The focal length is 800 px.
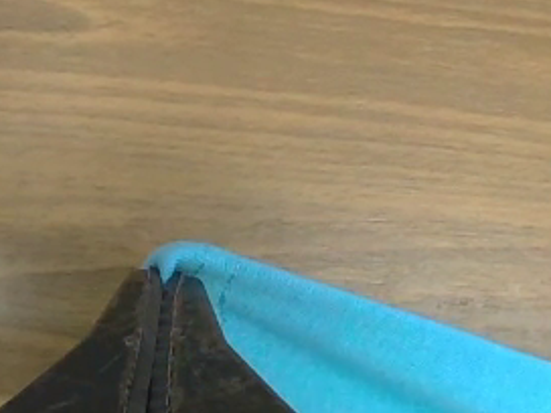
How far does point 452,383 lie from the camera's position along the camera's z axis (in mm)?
209

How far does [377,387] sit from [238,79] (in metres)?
0.087

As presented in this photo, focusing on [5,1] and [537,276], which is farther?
[537,276]

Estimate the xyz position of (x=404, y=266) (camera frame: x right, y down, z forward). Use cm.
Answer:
(3.4, 1.6, 21.9)

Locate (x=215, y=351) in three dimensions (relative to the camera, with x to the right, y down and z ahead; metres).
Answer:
(-0.008, 0.019, 0.102)

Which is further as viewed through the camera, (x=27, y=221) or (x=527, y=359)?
(x=527, y=359)

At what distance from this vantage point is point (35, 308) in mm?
192

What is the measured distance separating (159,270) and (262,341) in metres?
0.031

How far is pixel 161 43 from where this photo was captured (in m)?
0.205

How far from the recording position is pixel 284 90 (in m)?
0.213

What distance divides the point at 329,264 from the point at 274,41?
0.061m

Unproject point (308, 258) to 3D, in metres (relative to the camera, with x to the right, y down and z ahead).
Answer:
(0.008, 0.014, 0.212)

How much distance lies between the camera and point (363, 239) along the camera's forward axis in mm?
216

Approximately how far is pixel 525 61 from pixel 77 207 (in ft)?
0.436

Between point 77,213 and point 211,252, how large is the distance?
1.38 inches

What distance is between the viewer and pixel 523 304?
0.228m

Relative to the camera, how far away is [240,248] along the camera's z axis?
0.207 metres

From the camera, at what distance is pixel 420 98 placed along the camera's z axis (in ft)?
0.733

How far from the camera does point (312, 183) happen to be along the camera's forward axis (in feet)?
0.700

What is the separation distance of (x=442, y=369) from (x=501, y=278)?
3.4 centimetres
